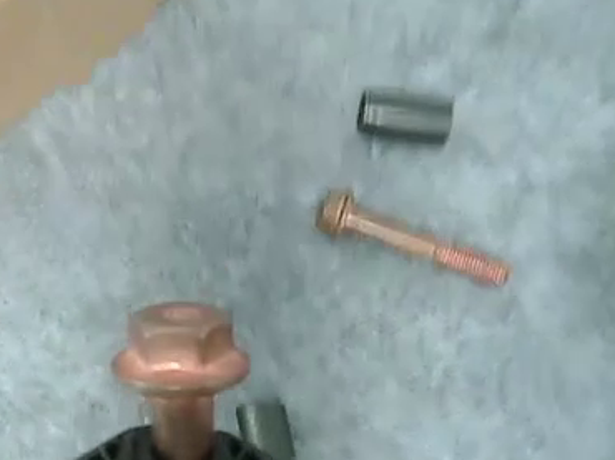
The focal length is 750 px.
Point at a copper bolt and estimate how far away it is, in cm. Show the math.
Location: (341, 216)
Opposite edges: (321, 204), (496, 285)
Apparent size = sqrt((496 - 321)^2 + (285 - 204)^2) = 193 px
Physical size: about 7.4 cm
Depth = focal length * physical size / apparent size = 750 * 7.4 / 193 = 28.8 cm
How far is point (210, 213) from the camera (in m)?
0.298
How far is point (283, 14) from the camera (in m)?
0.314
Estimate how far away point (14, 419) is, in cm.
28.0
